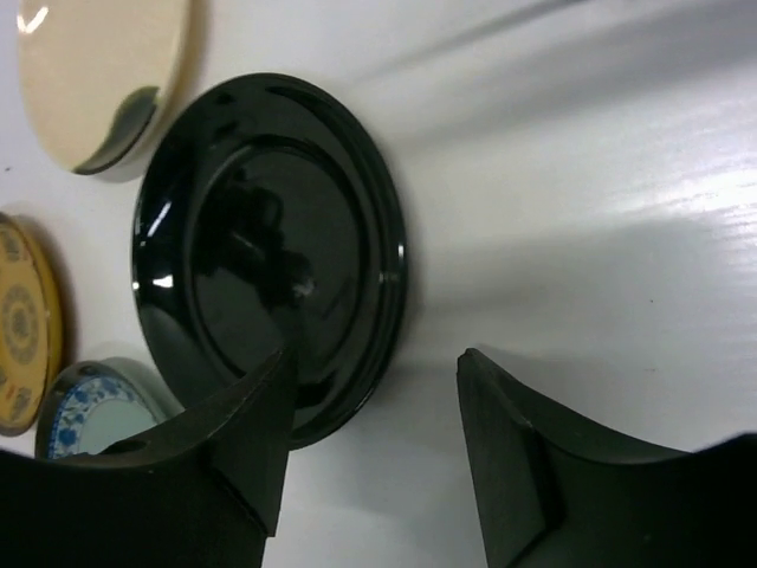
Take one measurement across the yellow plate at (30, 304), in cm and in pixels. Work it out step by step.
Actual size ≈ 12.4 cm
Edge pixels: (31, 236), (31, 424)
Size in the image = 424 - 236 = 188 px
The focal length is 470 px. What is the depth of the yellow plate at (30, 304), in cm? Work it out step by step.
Depth = focal length × actual size / size in the image = 470 × 12.4 / 188 = 31.0 cm
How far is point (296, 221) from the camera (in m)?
0.189
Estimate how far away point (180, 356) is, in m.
0.219
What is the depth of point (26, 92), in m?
0.278
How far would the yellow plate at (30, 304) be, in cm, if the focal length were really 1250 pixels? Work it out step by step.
Depth = focal length × actual size / size in the image = 1250 × 12.4 / 188 = 82.4 cm
